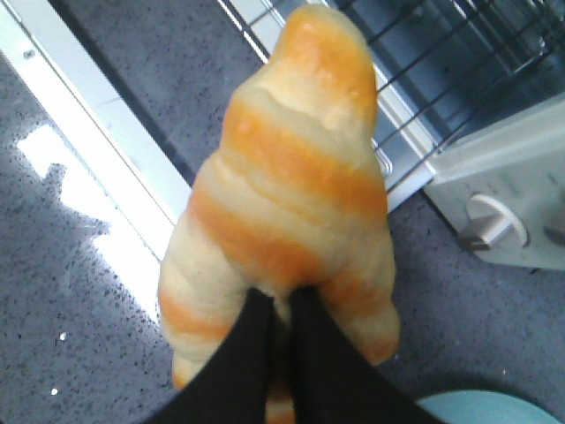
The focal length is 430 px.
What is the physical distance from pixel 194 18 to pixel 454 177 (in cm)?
20.2

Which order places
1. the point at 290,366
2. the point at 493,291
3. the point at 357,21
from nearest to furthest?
1. the point at 290,366
2. the point at 357,21
3. the point at 493,291

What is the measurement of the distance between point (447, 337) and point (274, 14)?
24.2cm

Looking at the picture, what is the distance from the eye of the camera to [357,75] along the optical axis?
0.384 feet

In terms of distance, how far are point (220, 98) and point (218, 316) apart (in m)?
0.210

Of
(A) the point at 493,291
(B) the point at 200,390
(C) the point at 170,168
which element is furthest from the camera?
(A) the point at 493,291

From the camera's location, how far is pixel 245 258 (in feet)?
0.351

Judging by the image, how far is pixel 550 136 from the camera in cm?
16.6

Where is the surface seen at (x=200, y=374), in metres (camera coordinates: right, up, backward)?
(-0.015, -0.030, -0.075)

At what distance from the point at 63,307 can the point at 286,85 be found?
0.758 ft

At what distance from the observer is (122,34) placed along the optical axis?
11.58 inches

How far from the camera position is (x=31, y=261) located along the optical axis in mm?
272

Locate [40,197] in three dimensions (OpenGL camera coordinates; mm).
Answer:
(-156, 3, -277)

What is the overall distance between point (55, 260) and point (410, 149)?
23.3 cm

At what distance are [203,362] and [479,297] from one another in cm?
24.5

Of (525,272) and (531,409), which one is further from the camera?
(525,272)

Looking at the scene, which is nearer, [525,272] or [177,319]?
[177,319]

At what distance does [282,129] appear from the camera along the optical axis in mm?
108

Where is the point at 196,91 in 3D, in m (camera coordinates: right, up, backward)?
(-0.061, 0.076, -0.296)

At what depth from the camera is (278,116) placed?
11.0cm

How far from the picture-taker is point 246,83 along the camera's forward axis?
0.119 meters

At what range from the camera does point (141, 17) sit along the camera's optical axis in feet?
0.975

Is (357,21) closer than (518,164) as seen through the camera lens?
No
